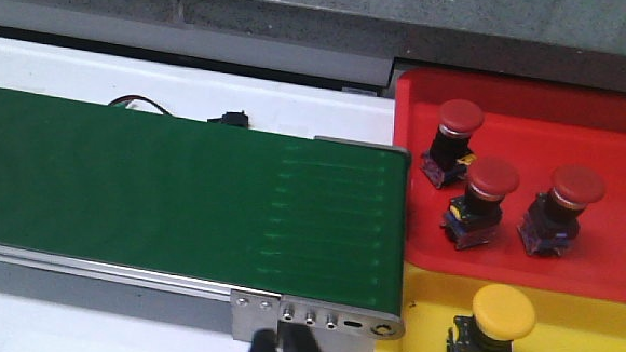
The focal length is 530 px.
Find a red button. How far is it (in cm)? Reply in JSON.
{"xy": [461, 117], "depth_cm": 44.4}
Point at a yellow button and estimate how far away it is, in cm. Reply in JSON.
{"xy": [504, 312], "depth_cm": 33.1}
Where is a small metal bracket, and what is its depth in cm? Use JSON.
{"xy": [255, 309], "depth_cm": 35.6}
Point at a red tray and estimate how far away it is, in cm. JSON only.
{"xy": [541, 125], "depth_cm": 55.7}
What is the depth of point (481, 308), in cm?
33.3
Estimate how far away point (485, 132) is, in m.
0.548
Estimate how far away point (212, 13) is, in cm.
53.2
